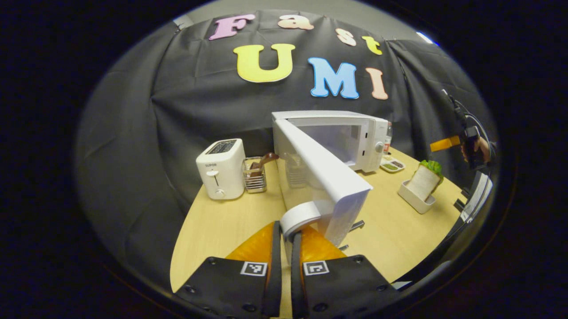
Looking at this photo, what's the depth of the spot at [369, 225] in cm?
about 30.2 centimetres
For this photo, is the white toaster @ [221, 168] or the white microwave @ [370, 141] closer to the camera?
the white toaster
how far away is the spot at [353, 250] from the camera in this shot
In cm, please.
about 23.7 centimetres
